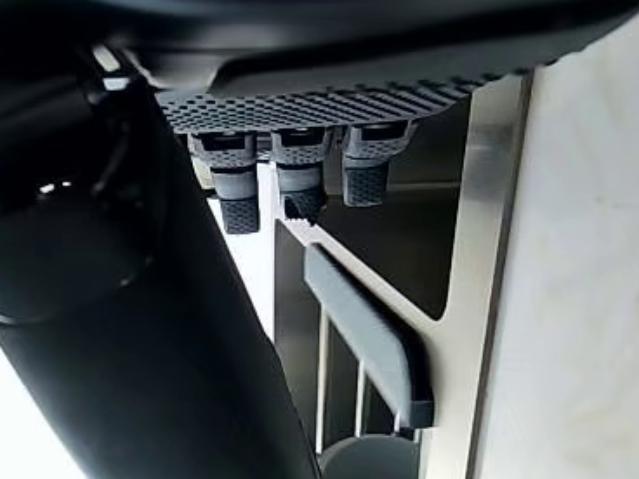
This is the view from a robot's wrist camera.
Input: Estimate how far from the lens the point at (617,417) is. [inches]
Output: about 5.3 inches
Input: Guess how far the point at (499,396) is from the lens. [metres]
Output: about 0.182 metres
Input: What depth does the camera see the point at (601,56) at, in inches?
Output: about 5.5 inches
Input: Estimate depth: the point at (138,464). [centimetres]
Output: about 6.8 centimetres
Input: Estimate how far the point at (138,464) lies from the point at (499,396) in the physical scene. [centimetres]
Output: about 14.2 centimetres
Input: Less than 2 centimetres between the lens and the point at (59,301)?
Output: no
